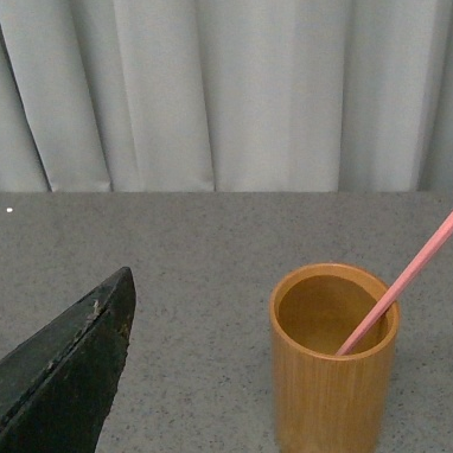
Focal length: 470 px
Which way to the cup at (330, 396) from the tool tip, left or right? Tell me briefly.
Looks like right.
Compute the depth of the cup in camera coordinates. Tell me briefly.
Roughly 286 mm.
Based on the hand-eye camera, up or down to aim at the cup? Answer in a sentence.
Move down in the image.
